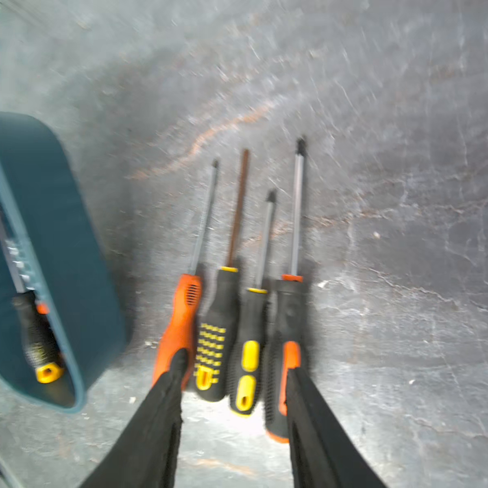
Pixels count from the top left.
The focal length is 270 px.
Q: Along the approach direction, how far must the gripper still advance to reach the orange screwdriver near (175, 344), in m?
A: 0.099 m forward.
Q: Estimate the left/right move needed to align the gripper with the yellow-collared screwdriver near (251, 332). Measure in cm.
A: 1.4 cm right.
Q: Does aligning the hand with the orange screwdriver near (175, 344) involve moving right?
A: no
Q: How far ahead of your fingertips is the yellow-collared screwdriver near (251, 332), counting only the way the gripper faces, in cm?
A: It's 8.6 cm.
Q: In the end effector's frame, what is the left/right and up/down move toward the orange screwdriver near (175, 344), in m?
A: It's 0.046 m left and 0.084 m down.
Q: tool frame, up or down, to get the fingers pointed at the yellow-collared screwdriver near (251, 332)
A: It's down in the gripper's frame.
